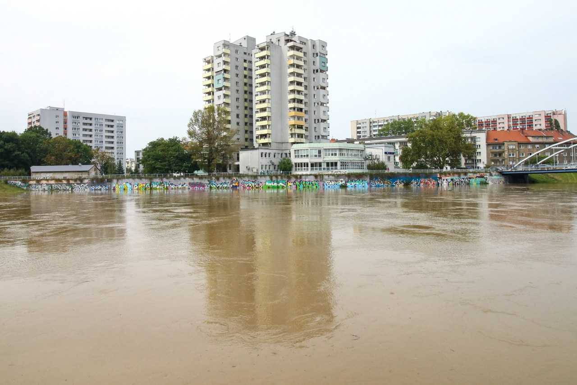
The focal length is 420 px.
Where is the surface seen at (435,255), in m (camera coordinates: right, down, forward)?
(4.51, 1.92, 12.81)

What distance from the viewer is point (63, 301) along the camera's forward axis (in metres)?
8.41

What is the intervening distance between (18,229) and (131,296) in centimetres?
1596

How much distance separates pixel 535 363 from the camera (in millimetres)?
5473

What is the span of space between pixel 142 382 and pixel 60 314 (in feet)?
11.3

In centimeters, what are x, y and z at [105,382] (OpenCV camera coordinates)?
(-225, 233, 515)

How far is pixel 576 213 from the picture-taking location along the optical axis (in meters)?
25.7

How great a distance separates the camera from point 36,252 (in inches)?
555

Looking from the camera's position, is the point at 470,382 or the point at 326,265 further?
the point at 326,265

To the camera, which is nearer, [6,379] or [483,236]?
[6,379]

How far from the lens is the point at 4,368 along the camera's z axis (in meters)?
5.52

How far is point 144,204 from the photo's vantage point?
40031 mm

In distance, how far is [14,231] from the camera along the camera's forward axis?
20406 millimetres

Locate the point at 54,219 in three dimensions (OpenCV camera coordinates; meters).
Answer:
(-14.52, 1.68, 25.97)

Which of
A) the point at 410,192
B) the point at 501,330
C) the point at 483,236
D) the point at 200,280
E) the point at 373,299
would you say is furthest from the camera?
the point at 410,192

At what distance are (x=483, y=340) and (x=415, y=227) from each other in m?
13.8

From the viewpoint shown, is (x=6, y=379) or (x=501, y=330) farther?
(x=501, y=330)

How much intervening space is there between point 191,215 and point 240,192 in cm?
4202

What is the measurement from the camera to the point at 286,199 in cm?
4547

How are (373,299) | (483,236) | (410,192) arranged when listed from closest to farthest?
(373,299), (483,236), (410,192)

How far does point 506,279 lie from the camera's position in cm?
970

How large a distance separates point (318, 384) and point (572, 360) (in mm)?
3395

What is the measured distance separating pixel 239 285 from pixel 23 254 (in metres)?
8.82
